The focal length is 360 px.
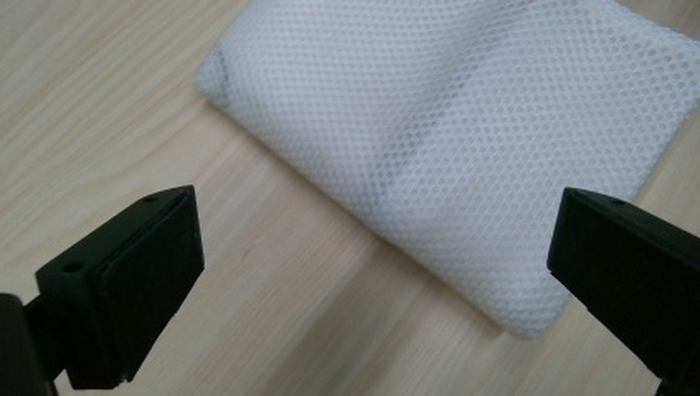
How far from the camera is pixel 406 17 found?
7.86 inches

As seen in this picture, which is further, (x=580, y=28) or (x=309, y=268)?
(x=580, y=28)

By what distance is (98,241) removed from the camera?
6.5 cm

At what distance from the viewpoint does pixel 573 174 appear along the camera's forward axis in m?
0.176

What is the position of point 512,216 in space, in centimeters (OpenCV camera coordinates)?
(7.7, 0.9, 16.9)

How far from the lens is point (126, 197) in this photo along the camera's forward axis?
17.4 cm

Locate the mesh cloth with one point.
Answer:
(461, 124)

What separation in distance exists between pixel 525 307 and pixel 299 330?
0.340 ft

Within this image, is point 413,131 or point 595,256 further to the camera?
point 413,131

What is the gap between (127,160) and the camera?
17.9 centimetres

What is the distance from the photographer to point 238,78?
189mm

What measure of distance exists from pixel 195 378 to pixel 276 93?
0.457 feet

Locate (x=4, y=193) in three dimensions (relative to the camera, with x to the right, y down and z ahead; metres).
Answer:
(-0.167, -0.002, 0.172)

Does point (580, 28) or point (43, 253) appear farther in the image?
point (580, 28)

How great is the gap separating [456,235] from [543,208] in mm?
44

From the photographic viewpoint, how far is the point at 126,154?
0.180 m

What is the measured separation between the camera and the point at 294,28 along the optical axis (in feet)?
0.630

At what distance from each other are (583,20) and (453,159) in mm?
115
